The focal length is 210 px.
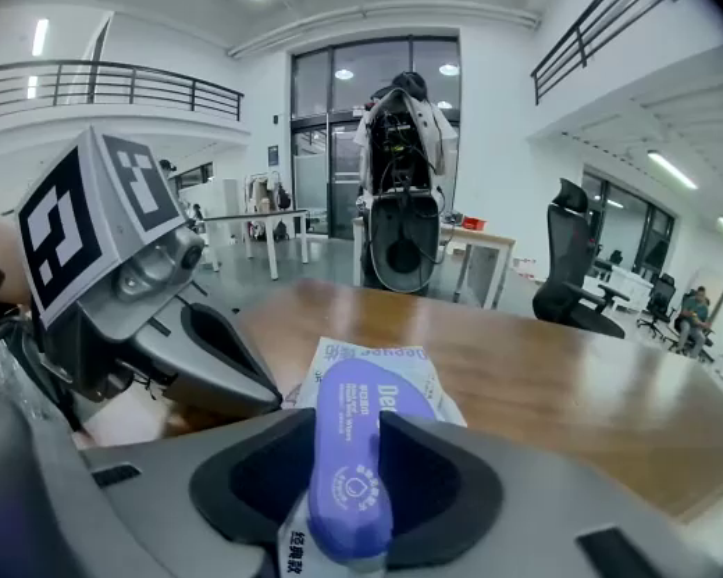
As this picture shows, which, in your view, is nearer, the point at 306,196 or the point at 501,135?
the point at 501,135

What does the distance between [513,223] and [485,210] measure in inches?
20.30

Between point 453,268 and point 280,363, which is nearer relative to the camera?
point 280,363

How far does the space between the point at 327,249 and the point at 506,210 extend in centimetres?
311.6

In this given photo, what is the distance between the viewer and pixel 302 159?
4.06 m

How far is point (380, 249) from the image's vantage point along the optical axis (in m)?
0.93

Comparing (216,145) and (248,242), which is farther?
(216,145)

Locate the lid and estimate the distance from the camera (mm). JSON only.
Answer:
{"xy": [353, 435], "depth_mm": 96}

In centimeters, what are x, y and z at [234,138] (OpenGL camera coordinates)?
(-259.6, 323.1, -350.6)

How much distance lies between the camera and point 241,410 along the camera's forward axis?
4.38 inches

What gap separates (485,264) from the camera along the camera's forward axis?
140.0 centimetres

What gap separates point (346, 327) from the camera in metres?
0.25

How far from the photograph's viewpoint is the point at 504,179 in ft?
9.52

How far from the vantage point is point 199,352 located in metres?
0.10

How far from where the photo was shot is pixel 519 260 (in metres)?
3.18

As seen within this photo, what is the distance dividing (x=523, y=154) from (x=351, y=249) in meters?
3.31

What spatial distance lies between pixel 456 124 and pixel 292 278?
3620 mm

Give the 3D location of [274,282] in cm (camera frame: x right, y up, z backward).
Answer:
(-99.9, 8.2, -231.2)
